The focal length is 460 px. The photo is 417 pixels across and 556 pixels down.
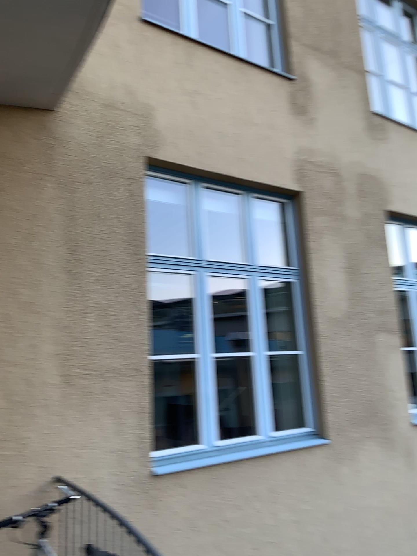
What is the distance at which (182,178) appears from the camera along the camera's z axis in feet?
13.4

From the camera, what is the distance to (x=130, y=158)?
377 cm

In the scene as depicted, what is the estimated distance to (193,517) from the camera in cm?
343

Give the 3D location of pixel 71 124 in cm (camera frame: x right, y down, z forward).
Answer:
(-104, -113, 354)

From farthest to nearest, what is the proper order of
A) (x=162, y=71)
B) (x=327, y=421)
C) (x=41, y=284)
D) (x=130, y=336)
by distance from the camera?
(x=327, y=421) → (x=162, y=71) → (x=130, y=336) → (x=41, y=284)

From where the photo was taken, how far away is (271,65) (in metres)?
4.86

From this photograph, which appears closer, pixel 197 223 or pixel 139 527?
pixel 139 527

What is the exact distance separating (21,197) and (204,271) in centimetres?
163

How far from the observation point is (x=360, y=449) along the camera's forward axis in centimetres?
450

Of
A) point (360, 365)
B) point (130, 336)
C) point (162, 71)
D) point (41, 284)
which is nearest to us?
point (41, 284)

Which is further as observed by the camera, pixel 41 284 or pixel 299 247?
pixel 299 247

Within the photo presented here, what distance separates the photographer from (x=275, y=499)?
3.85 meters

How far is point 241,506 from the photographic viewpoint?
3664mm

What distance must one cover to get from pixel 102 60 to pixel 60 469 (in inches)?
123

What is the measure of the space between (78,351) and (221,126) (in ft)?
8.12

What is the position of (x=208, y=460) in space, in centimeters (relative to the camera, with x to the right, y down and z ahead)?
(1, 148, 364)

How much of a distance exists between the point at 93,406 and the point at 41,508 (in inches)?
32.9

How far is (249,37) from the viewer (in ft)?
15.7

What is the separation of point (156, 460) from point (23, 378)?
116 centimetres

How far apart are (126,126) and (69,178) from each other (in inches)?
27.9

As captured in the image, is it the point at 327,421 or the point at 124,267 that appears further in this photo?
the point at 327,421

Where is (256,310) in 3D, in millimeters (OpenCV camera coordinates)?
(458, 362, 4344)

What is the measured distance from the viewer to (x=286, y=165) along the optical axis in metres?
4.75
